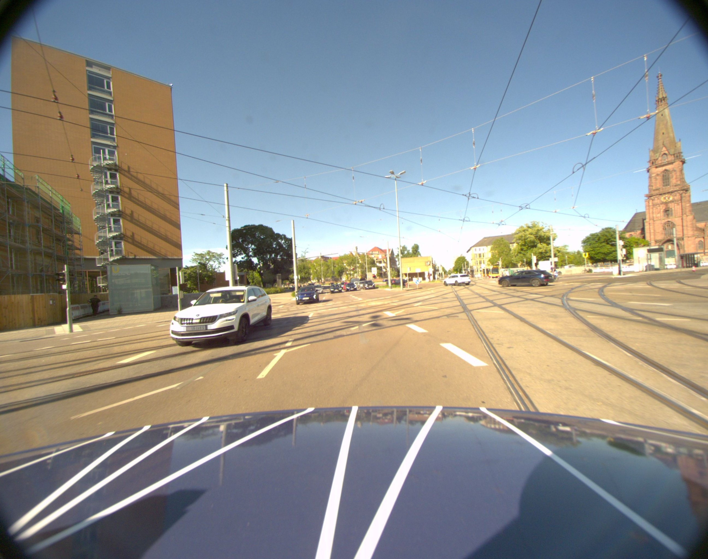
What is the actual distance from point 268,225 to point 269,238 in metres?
9.86

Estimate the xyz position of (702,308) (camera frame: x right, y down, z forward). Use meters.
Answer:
(12.64, 0.95, 9.04)

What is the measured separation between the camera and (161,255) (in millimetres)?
42274

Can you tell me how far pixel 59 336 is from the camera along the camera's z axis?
12.3 meters

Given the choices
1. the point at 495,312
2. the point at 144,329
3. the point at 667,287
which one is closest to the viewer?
the point at 495,312

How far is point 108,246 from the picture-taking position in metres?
37.2

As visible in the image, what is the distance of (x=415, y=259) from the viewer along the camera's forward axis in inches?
3017

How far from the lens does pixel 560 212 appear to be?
16618 millimetres

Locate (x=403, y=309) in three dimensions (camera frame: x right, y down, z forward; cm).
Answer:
(265, 149, 1372)

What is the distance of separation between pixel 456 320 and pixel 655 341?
16.1 ft

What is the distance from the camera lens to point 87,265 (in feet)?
123

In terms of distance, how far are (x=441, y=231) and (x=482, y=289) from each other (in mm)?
8307

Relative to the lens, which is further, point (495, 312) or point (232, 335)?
point (495, 312)

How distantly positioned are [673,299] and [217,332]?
19.2 meters

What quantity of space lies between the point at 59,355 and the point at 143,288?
665 inches

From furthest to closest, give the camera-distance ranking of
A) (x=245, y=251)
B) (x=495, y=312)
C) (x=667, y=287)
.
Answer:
1. (x=245, y=251)
2. (x=667, y=287)
3. (x=495, y=312)

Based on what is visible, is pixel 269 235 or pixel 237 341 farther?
pixel 269 235

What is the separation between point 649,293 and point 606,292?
6.63 ft

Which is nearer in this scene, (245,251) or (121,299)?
(121,299)

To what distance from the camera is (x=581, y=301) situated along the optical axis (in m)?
12.6

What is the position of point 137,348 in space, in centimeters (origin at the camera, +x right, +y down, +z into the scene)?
(-680, 208, 775)

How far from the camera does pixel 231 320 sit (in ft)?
23.2

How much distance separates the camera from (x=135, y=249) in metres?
40.3
